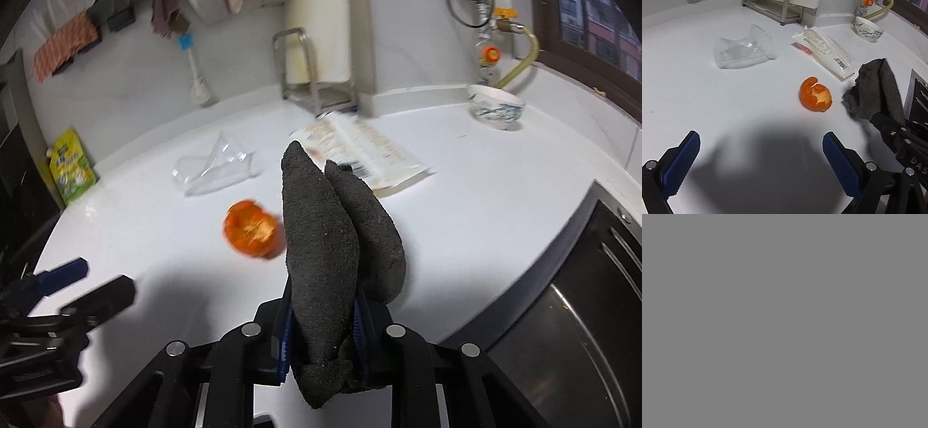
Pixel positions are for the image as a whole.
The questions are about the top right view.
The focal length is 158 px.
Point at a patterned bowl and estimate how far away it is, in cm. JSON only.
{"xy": [869, 29], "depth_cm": 40.7}
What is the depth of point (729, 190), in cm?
12.8
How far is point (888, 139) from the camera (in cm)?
12.8
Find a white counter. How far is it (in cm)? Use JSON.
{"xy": [684, 97], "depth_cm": 20.4}
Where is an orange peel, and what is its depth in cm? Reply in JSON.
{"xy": [816, 97], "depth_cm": 19.3}
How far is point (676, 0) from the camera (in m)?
0.379
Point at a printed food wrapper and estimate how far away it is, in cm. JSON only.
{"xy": [826, 52], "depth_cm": 27.0}
